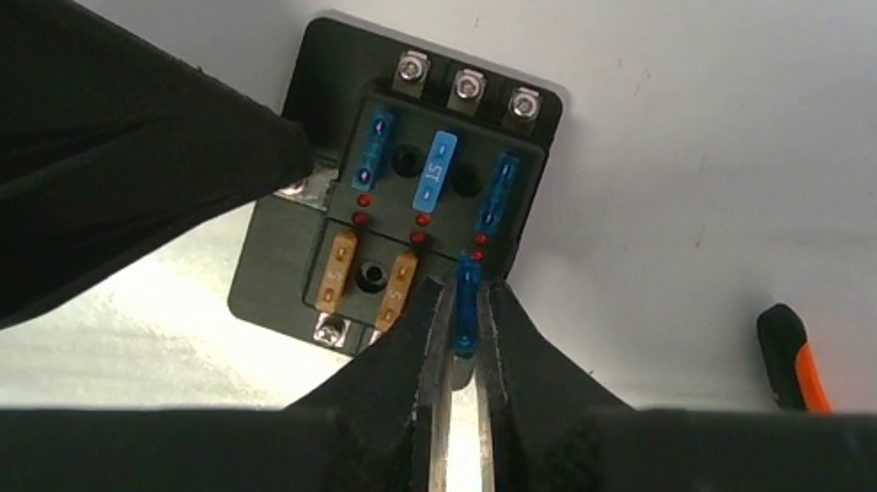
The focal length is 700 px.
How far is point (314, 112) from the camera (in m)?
0.184
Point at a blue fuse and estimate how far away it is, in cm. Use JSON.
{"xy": [443, 147], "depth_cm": 16.9}
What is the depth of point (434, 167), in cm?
17.0
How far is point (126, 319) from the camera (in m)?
0.197
